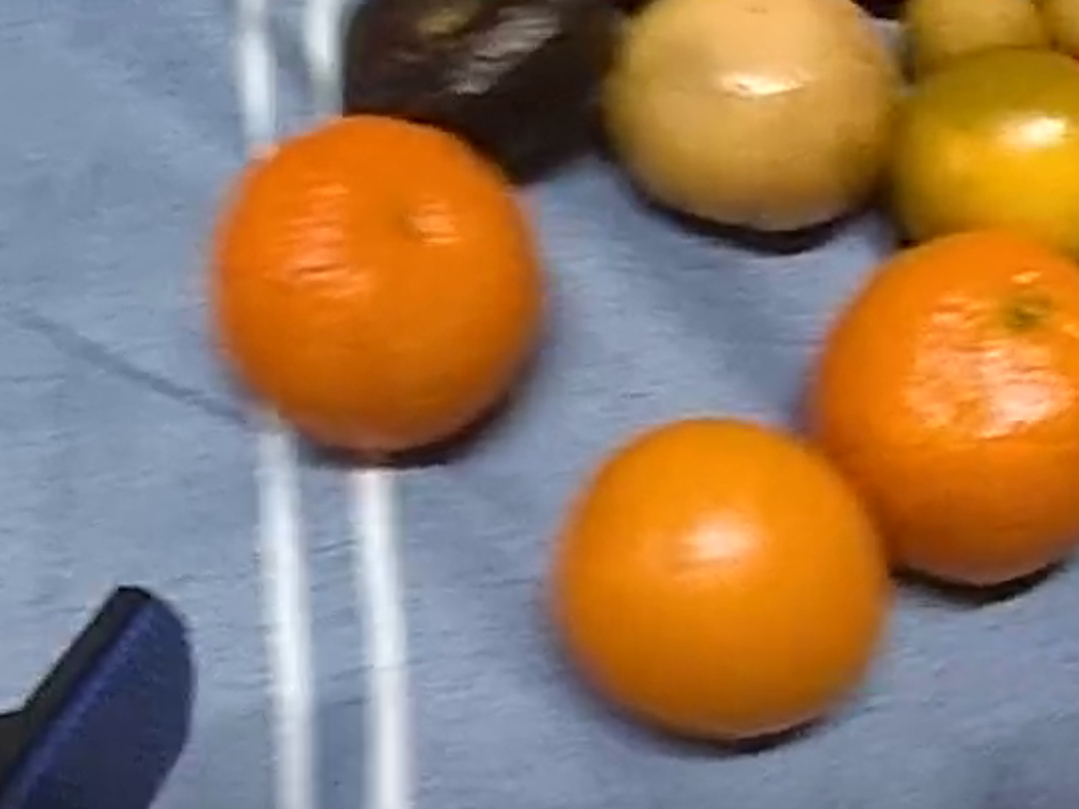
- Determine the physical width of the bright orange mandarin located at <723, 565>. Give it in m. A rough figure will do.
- 0.04 meters
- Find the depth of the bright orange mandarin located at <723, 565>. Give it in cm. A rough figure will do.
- 13 centimeters
